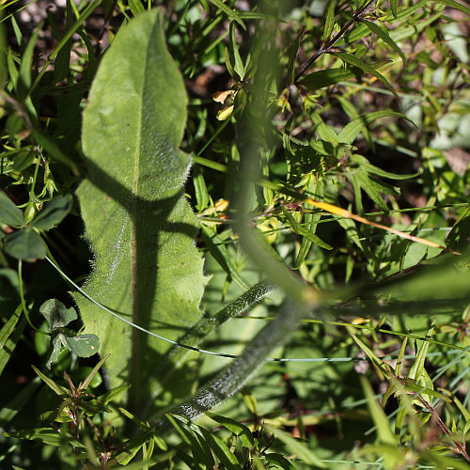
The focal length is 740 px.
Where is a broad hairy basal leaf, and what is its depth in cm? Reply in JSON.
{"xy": [137, 208], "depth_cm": 26.8}
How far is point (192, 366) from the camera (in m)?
0.319
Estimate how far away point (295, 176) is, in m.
0.286
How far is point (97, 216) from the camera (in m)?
0.259
